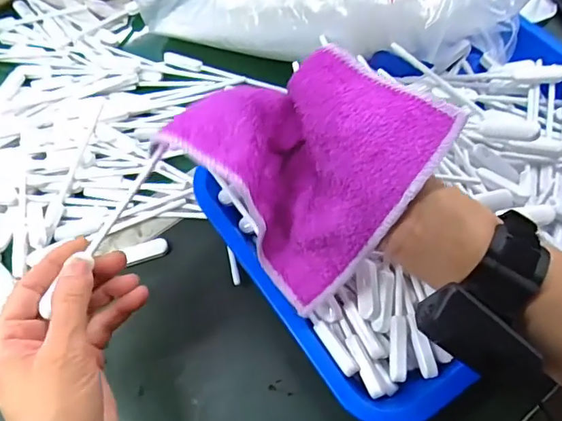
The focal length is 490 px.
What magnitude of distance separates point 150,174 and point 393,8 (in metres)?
0.26

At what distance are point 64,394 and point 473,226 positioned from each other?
0.25 meters

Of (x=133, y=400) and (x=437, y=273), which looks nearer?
(x=437, y=273)

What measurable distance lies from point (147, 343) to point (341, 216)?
0.682 feet

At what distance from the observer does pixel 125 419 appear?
0.37 m

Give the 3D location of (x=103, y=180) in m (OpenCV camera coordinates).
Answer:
(-0.167, -0.028, 0.456)

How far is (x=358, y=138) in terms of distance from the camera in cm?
29.4

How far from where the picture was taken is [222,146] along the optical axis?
307 mm

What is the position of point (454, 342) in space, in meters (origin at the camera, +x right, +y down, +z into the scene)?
(0.100, 0.077, 0.282)

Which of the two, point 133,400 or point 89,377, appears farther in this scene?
point 133,400

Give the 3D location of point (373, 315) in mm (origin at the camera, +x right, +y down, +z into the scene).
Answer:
(68, 77, 357)

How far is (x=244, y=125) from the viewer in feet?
1.02

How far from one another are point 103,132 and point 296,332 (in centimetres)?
27.2

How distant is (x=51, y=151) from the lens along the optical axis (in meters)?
0.47

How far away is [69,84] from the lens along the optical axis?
515 millimetres

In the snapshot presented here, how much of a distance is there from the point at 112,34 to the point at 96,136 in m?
0.16

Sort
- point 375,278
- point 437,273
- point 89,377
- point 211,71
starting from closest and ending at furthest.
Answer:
point 89,377
point 437,273
point 375,278
point 211,71

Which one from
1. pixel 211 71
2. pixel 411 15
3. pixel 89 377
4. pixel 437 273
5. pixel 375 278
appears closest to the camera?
pixel 89 377

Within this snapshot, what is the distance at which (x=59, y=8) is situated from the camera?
559mm

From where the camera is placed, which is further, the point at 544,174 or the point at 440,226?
the point at 544,174

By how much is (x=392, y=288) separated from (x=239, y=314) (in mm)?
129

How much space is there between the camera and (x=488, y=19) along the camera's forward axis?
0.41 m

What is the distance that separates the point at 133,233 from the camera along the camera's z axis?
440 mm
